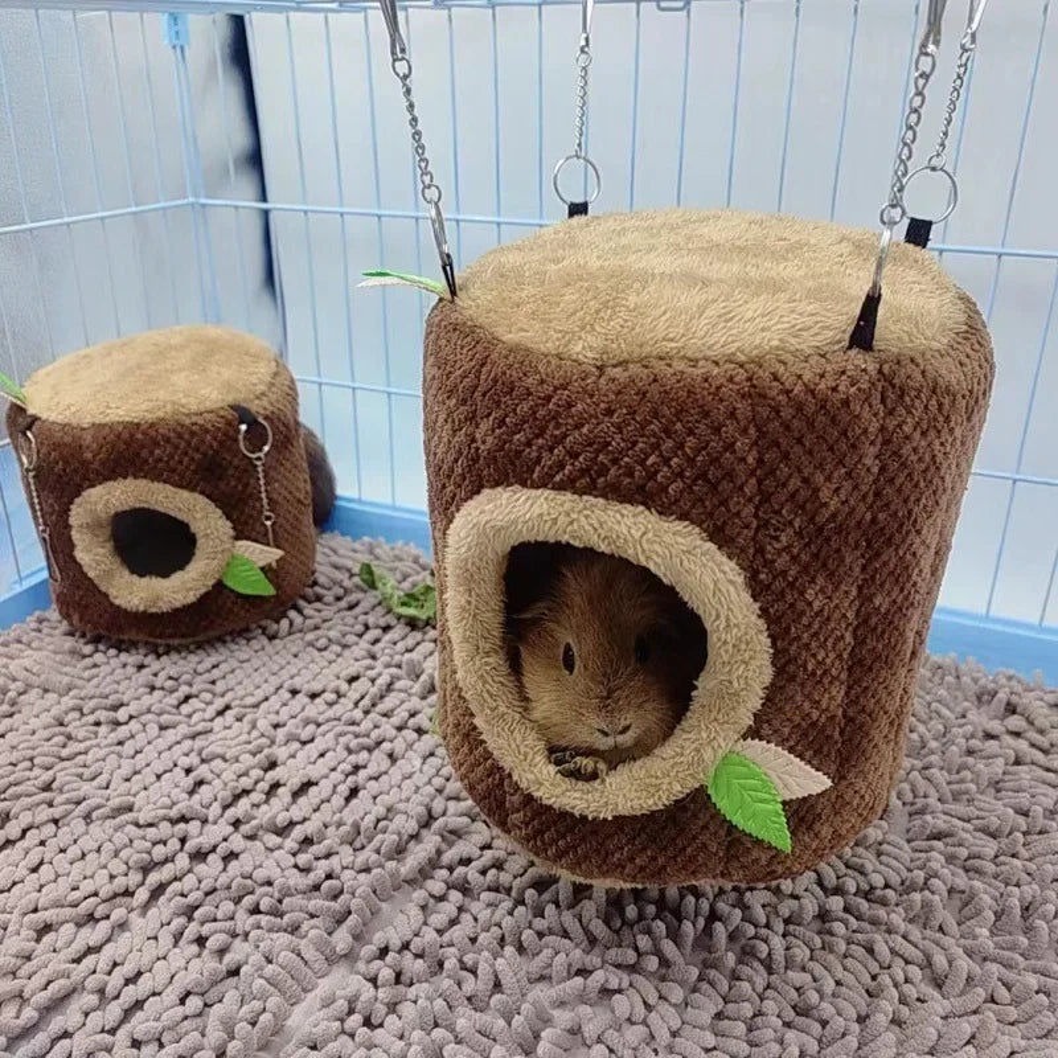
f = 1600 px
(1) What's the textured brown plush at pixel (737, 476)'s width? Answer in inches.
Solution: Around 8 inches.
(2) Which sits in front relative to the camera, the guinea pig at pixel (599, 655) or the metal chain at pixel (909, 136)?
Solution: The metal chain.
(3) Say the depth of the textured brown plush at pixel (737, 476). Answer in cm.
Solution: Around 55 centimeters.
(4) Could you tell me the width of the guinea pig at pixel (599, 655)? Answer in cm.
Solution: Around 9 centimeters.
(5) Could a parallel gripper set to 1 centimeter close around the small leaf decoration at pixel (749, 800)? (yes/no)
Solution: No.
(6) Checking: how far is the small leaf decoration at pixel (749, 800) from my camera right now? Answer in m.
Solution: Around 0.58 meters.
